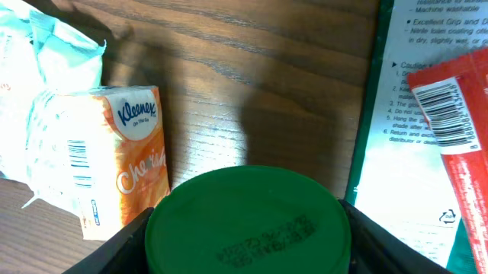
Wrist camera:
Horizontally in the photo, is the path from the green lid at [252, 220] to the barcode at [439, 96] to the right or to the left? Right.
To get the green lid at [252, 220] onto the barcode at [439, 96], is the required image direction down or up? Up.
